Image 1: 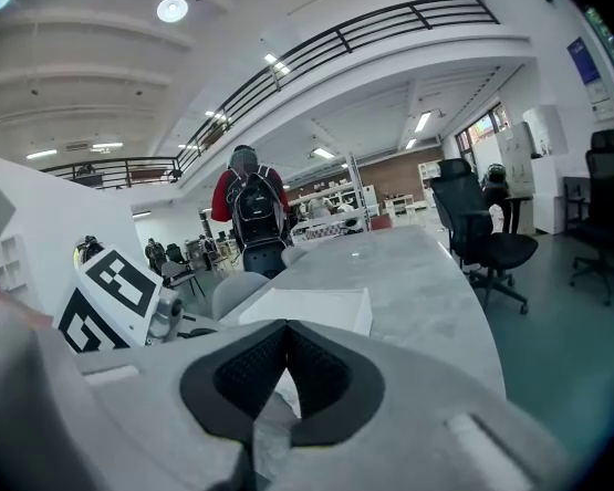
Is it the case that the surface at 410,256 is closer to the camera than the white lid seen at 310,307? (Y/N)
N
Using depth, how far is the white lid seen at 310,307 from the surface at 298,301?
1.6 in
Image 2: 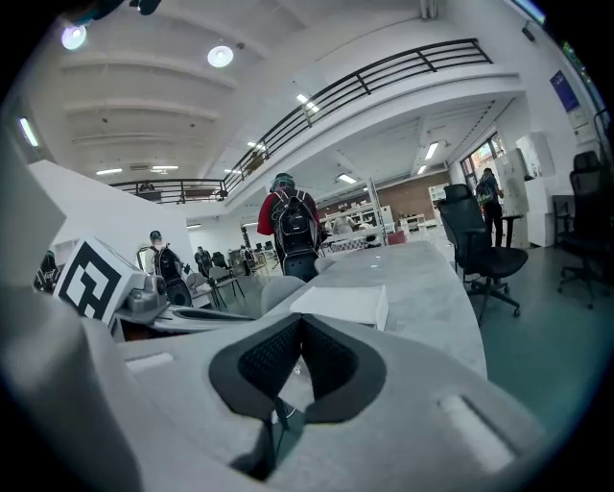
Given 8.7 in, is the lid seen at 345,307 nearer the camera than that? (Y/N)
N
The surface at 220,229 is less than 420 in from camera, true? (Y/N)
Y
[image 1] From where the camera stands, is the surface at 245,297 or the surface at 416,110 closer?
the surface at 245,297
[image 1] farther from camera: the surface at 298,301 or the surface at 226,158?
the surface at 226,158
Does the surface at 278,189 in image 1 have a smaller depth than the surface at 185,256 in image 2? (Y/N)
Y
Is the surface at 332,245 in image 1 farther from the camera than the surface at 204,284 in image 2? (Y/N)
N
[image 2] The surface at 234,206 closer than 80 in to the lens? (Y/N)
N
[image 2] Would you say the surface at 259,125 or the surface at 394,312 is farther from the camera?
the surface at 259,125
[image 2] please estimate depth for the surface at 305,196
48.3 in
